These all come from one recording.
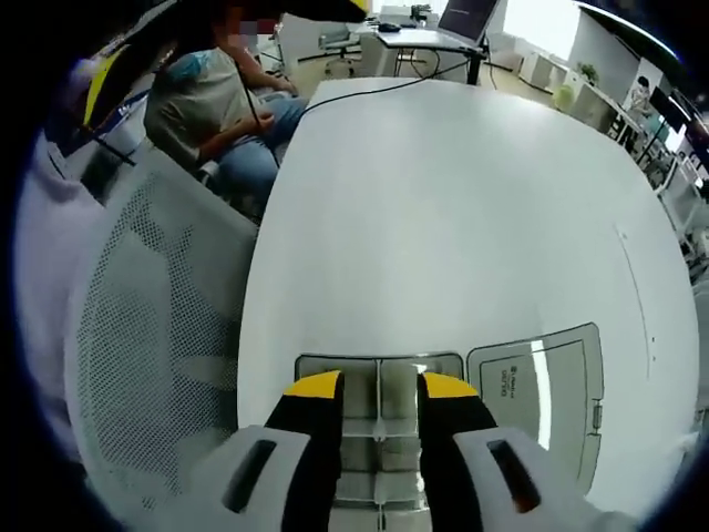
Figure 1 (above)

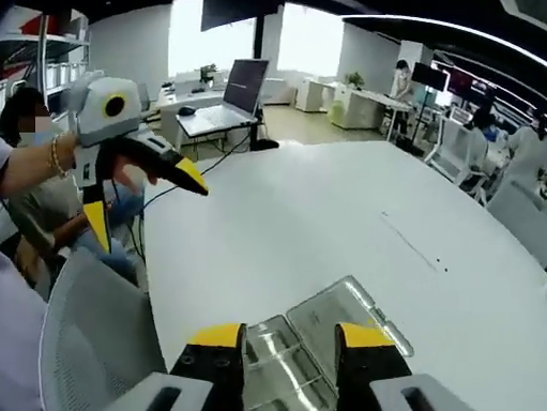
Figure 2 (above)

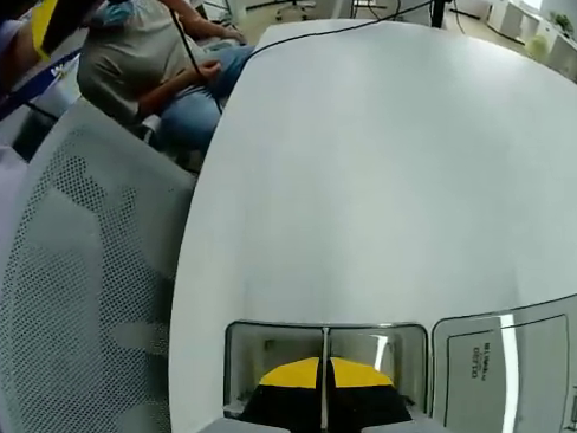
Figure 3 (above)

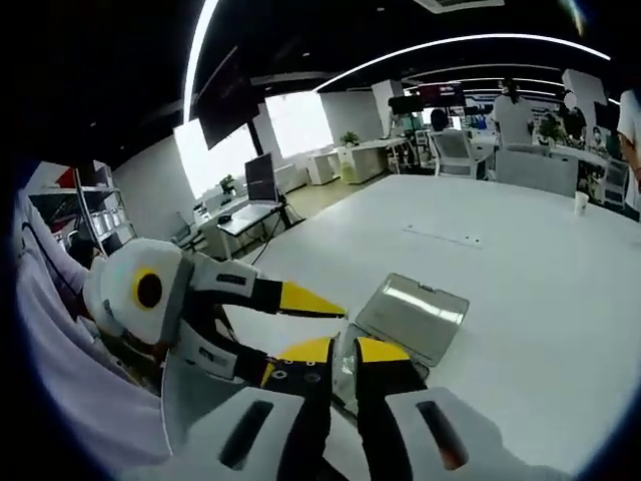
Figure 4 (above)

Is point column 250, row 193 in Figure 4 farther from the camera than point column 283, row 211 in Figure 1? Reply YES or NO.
YES
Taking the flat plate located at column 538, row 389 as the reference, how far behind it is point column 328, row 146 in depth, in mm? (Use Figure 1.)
184 mm
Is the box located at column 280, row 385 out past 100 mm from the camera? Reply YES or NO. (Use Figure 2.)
YES
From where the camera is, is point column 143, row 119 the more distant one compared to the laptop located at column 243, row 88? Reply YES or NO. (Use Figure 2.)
YES
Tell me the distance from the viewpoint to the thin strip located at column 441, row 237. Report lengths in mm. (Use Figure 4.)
567 mm
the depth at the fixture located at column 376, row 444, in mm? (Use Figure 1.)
154 mm
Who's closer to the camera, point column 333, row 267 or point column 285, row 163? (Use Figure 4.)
point column 333, row 267
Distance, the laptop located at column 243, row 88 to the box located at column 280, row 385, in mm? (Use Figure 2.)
980 mm
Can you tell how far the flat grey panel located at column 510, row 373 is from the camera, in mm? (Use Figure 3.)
80 mm
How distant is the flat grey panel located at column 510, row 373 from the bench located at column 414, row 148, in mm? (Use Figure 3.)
216 mm
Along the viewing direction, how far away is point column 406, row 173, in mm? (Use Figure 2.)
824 mm
